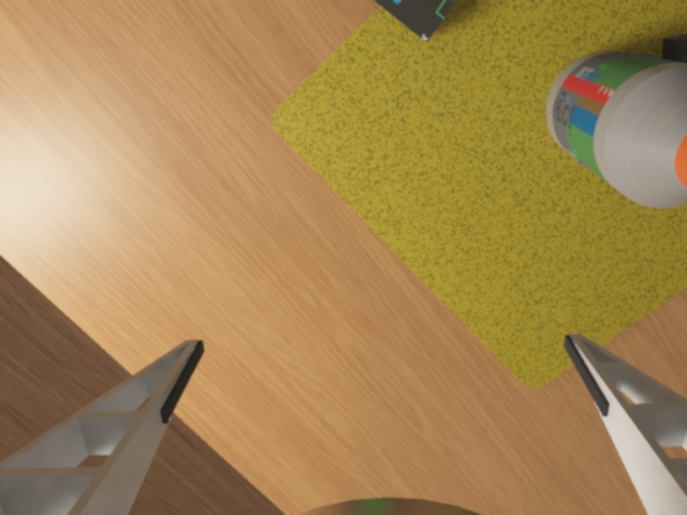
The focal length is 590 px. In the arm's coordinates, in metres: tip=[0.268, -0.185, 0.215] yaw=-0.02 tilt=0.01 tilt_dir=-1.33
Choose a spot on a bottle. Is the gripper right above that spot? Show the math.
Bottle: at (657, 128)
Where the gripper would land: (380, 167)
Offset right in the image: about 0.117 m
Offset up in the image: about 0.046 m
Image right, in the arm's axes = (cos(yaw), sin(yaw)) = (cos(-0.02), sin(-0.02)) = (1.000, -0.020)
Image up, in the arm's axes = (-sin(yaw), cos(yaw)) = (0.020, 1.000)
Move = offset right * image right + offset up * image up = 0.117 * (1.000, -0.020) + 0.046 * (0.020, 1.000) = (0.118, 0.044) m
Goal = tip + move = (0.268, -0.185) + (0.118, 0.044) = (0.386, -0.141) m
Distance to move = sqrt(0.118^2 + 0.044^2) = 0.126 m
Lined up (within 0.02 m)? 0.126 >= 0.02, so no
